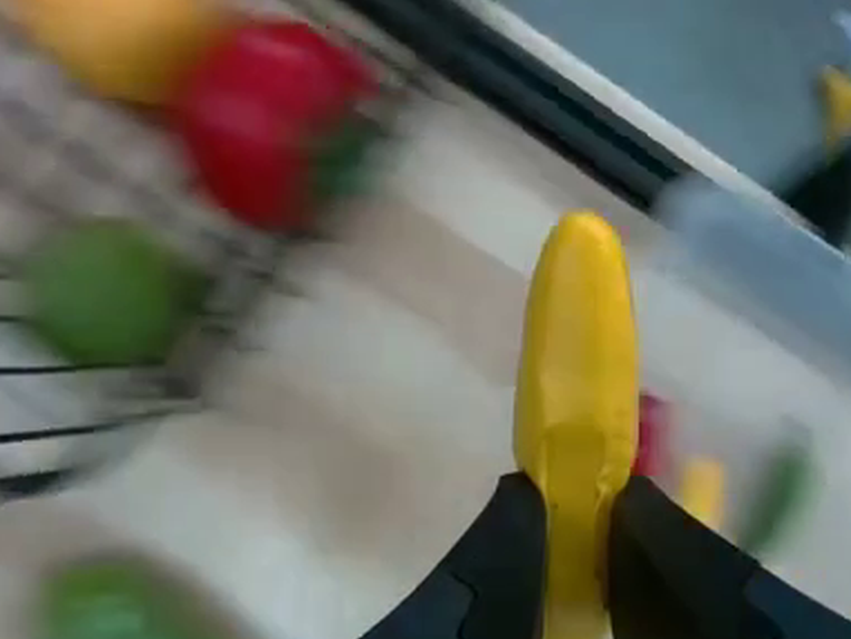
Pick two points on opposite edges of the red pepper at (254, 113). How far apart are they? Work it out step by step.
Physical size ≈ 4.4 cm
Edge pixels: (189, 82), (320, 144)
Size in pixels = √((320 − 189)² + (144 − 82)²) = 145 px
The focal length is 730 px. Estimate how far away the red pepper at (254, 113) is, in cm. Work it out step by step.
Depth = focal length × physical size ÷ size in pixels = 730 × 4.4 ÷ 145 = 22.2 cm
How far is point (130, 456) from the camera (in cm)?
25.9
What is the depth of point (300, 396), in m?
0.273
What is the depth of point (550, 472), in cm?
10.1
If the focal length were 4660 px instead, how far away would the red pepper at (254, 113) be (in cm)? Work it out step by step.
Depth = focal length × physical size ÷ size in pixels = 4660 × 4.4 ÷ 145 = 141.4 cm
